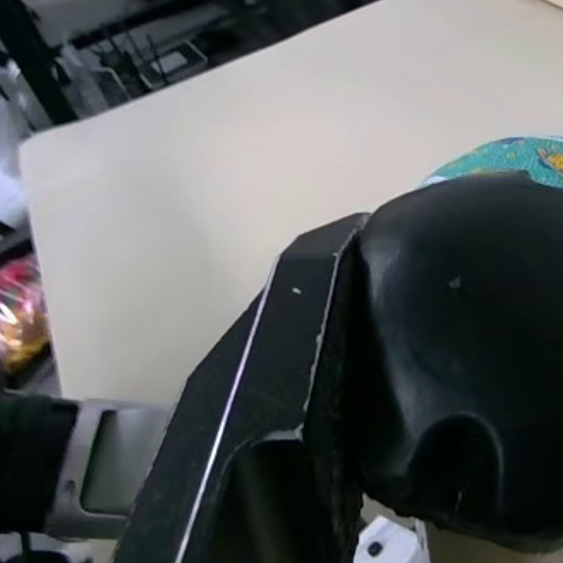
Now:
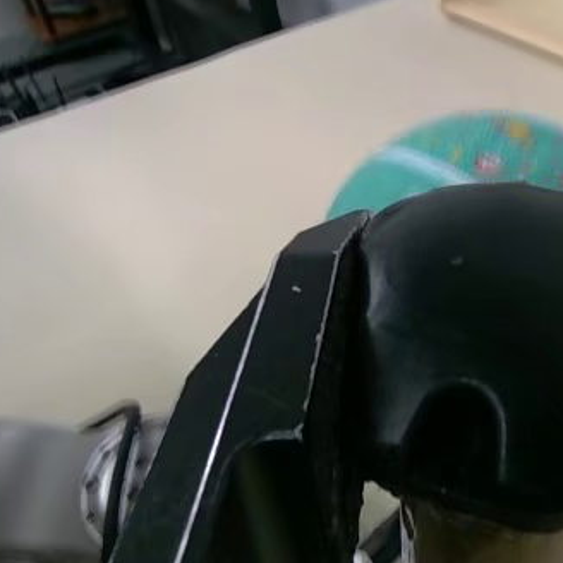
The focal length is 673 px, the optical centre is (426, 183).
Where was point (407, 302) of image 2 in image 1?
on the gripper
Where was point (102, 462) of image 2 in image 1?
hidden
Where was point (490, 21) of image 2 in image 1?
out of view
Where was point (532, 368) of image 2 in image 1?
on the gripper
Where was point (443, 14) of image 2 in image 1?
out of view
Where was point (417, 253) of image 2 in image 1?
on the gripper
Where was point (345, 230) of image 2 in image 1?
on the gripper
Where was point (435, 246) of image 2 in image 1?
on the gripper
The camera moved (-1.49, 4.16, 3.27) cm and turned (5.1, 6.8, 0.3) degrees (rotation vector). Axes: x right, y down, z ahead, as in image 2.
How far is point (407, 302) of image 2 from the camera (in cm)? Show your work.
Same point in image 1: it moves with the camera, so can't triangulate
Depth: about 6.9 cm
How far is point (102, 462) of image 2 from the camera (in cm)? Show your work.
Same point in image 1: hidden, so can't triangulate
Depth: about 26.7 cm
